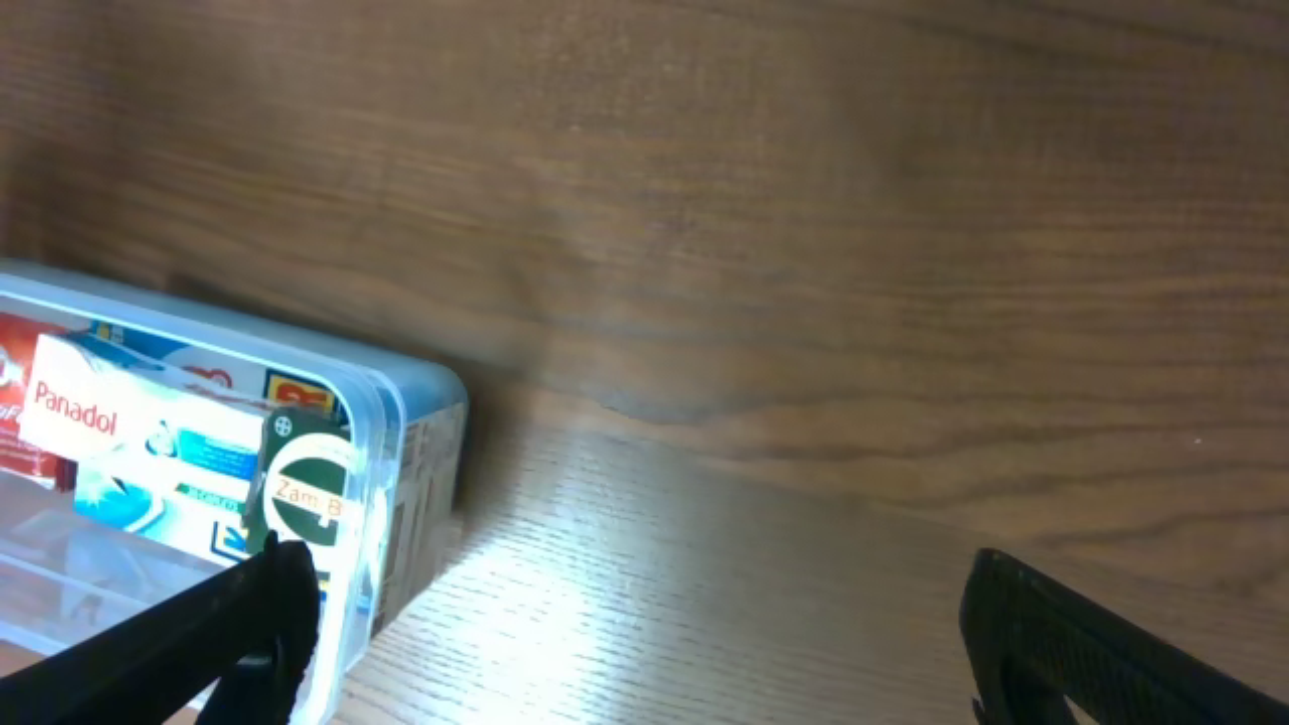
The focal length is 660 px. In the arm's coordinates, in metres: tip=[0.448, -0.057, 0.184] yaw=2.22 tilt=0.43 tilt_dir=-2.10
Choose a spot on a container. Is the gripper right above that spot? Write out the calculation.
Container: at (87, 572)
Spot straight below the gripper: (717, 423)
Offset right in the picture ~ -0.307 m
Offset up in the picture ~ -0.079 m
Picture right, in the arm's axes = (cos(yaw), sin(yaw)) = (cos(2.22), sin(2.22)) = (-0.605, 0.797)
Picture up, in the arm's axes = (-sin(yaw), cos(yaw)) = (-0.797, -0.605)
Move = offset right * picture right + offset up * picture up = -0.307 * (-0.605, 0.797) + (-0.079) * (-0.797, -0.605) = (0.249, -0.197) m
Target = tip + move = (0.448, -0.057) + (0.249, -0.197) = (0.697, -0.254) m
Length of the move = sqrt(0.249**2 + (-0.197)**2) = 0.318 m
Lined up (within 0.02 m)? 0.318 >= 0.02, so no
